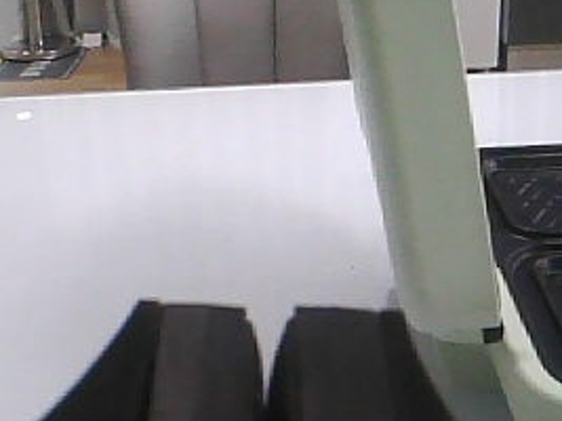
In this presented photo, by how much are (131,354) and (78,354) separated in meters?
0.43

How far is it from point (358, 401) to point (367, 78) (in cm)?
23.6

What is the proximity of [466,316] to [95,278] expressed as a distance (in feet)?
0.99

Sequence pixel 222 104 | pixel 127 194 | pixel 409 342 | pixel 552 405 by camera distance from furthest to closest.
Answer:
1. pixel 222 104
2. pixel 127 194
3. pixel 552 405
4. pixel 409 342

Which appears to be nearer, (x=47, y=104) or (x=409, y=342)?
(x=409, y=342)

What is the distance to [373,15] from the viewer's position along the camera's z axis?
1.010 feet

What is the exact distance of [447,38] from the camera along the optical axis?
308 millimetres

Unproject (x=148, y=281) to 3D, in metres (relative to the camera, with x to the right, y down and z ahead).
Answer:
(-0.076, 0.040, 0.594)

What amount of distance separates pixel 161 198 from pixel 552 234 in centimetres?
30.2

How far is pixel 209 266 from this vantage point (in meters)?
0.61

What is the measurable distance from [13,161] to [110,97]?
15.8 centimetres

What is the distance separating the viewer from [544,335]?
0.41 meters

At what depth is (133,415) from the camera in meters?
0.09

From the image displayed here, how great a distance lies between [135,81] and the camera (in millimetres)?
1560

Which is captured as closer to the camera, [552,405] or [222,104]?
[552,405]

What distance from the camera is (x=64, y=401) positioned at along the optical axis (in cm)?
9.5

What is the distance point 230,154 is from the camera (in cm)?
77.5

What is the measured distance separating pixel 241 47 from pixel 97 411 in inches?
61.83

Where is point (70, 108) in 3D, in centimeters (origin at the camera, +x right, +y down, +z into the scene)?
(-18.5, -9.0, 90.3)

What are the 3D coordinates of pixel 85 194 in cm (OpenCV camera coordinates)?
(-13.7, -1.1, 71.9)

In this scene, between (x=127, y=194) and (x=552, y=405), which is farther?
(x=127, y=194)

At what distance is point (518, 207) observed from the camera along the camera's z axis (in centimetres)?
52.6

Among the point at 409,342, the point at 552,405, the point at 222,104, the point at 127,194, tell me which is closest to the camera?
the point at 409,342
